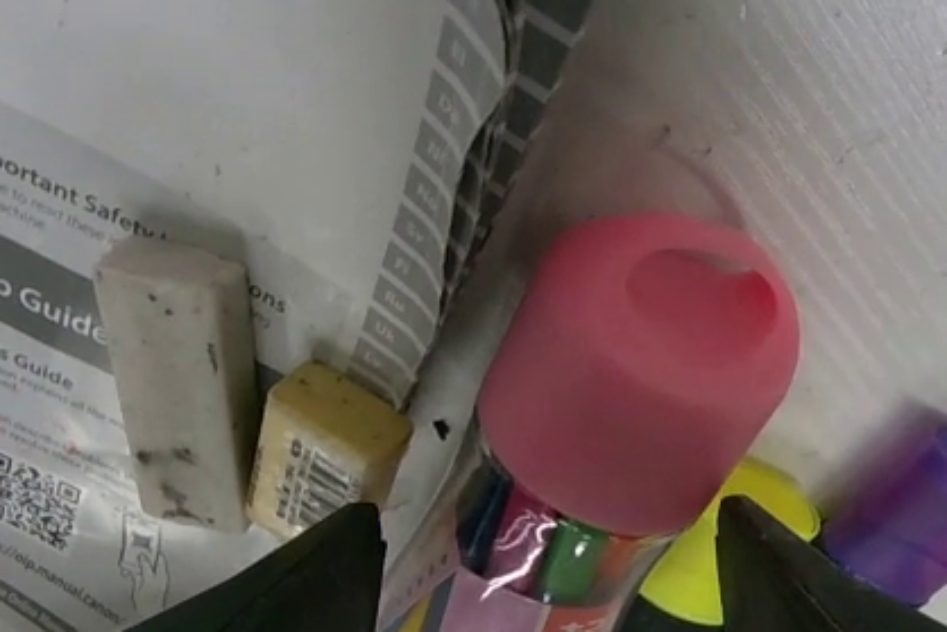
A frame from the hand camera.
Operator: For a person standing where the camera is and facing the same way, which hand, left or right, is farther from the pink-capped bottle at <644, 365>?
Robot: left
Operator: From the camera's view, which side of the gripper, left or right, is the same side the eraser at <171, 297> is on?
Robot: left
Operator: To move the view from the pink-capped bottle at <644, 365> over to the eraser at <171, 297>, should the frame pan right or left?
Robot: left
